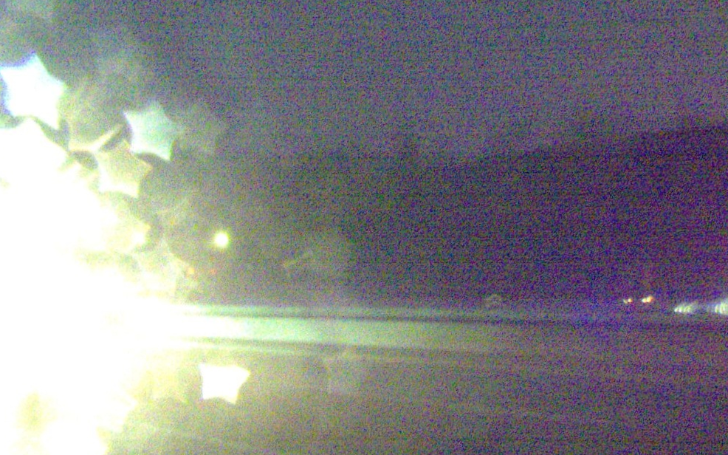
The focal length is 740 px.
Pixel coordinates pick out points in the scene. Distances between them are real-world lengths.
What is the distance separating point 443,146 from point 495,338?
175 ft

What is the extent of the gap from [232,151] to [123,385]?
11096 millimetres

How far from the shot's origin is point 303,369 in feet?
50.8

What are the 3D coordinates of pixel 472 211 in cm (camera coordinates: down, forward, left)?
(-106, 5227, -769)

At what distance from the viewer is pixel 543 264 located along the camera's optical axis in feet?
153

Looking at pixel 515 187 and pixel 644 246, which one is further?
pixel 515 187

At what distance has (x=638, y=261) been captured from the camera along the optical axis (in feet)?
138

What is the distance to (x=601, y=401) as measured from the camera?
33.7 feet

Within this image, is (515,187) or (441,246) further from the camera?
(441,246)

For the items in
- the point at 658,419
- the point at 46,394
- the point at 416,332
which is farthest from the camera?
the point at 416,332

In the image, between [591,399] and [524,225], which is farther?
[524,225]

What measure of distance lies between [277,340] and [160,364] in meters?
4.35

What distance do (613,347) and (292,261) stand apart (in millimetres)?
53369

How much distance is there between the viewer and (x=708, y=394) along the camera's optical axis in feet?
40.2

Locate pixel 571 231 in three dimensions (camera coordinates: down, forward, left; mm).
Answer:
(288, 45594, -12864)

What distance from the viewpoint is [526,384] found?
1245cm

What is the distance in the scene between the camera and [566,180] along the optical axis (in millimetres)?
52878

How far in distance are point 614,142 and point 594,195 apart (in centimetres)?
369

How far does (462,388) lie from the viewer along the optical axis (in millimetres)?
11837

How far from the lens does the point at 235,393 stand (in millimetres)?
11424

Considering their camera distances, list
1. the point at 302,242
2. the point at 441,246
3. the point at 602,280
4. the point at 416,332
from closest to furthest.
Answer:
the point at 416,332, the point at 602,280, the point at 441,246, the point at 302,242

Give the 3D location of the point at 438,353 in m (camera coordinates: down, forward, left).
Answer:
(2.79, 16.55, -1.69)

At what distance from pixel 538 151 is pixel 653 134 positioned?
841 cm
